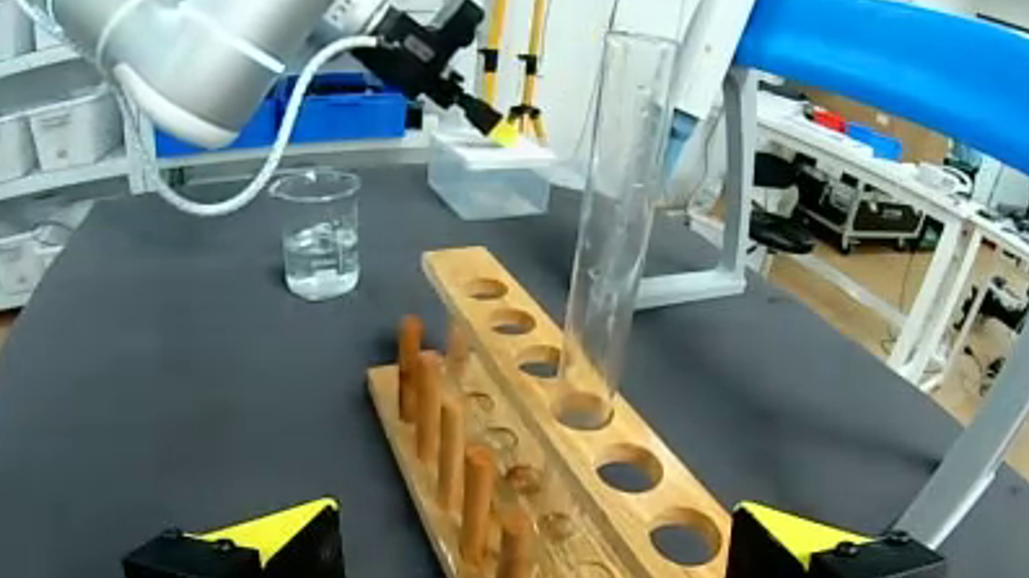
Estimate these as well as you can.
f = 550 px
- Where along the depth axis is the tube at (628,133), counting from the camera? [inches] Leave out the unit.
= 5.5
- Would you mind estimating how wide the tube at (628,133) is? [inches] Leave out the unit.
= 0.7
